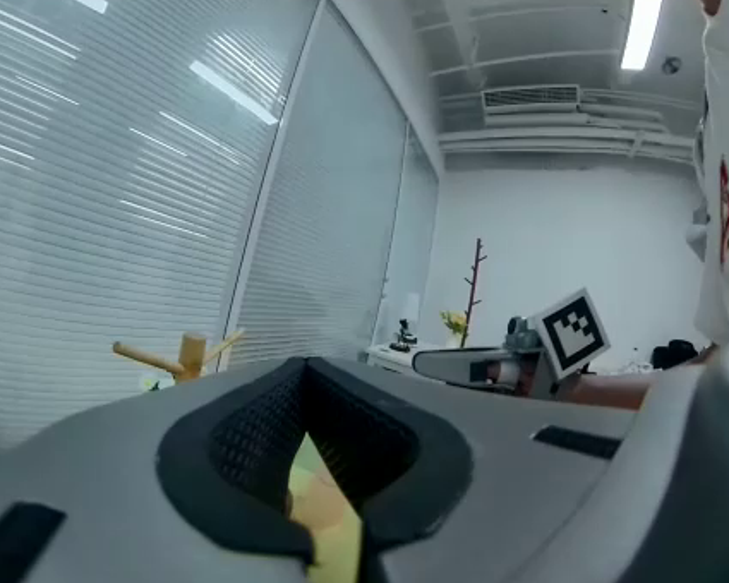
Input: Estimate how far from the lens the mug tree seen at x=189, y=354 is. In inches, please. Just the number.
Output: 7.3
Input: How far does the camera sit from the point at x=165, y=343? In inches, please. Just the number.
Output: 22.0
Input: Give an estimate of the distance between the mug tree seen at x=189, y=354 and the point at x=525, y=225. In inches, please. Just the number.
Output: 116.8
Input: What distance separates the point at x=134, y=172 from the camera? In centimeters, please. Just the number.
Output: 38.1
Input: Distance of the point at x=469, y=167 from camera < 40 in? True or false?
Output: false
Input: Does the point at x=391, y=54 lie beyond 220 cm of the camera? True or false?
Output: false
